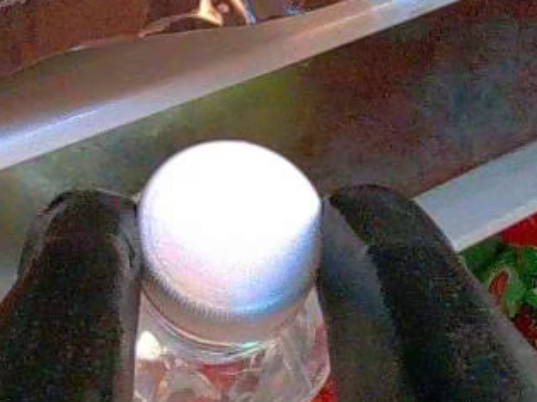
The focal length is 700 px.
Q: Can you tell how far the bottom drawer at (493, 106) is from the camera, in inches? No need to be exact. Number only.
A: 16
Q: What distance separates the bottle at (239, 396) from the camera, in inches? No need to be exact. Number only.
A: 5
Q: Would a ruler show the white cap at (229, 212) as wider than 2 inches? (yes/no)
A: no
